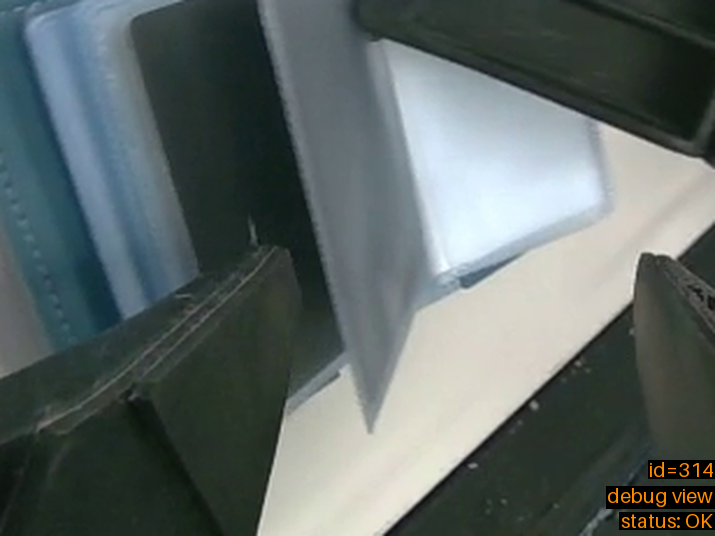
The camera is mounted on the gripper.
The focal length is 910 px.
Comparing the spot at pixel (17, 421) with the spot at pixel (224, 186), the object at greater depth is the spot at pixel (224, 186).
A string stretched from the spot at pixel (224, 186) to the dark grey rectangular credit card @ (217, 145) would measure 0.009 m.
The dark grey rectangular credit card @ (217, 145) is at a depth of 0.182 m.
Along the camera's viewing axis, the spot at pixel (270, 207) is 0.192 m out.
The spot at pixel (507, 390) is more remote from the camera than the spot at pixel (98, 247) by 0.105 m.
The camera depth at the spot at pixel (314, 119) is 0.170 m.
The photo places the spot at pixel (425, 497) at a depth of 0.263 m.
